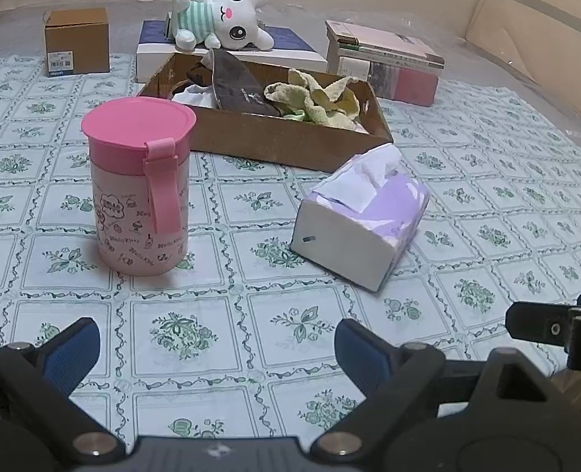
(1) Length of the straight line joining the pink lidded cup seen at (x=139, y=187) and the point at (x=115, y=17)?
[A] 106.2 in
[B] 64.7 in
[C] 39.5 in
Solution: C
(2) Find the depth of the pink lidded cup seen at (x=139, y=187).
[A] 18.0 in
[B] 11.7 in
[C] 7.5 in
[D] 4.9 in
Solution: B
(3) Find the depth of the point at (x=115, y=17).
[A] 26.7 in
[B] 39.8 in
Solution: B
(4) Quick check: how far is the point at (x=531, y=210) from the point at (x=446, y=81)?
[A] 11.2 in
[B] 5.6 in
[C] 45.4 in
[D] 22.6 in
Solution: D
